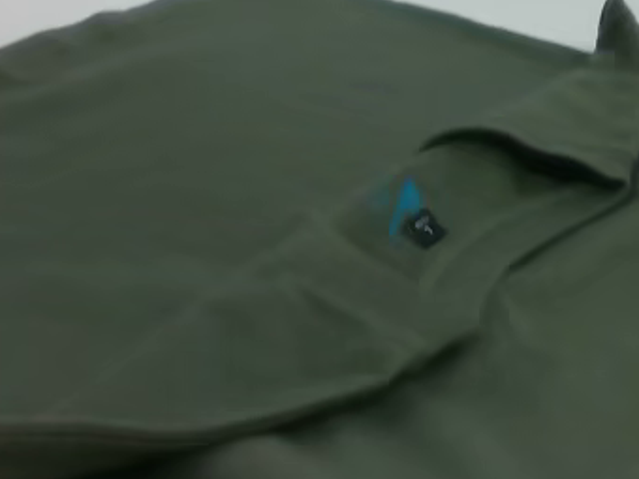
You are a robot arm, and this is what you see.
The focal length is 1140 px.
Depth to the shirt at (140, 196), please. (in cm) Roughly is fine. 44
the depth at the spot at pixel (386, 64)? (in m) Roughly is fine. 0.58
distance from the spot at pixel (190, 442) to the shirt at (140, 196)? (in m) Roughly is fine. 0.15
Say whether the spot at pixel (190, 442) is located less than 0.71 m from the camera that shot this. yes
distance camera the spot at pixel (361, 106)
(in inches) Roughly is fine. 21
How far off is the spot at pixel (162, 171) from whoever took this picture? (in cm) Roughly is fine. 46
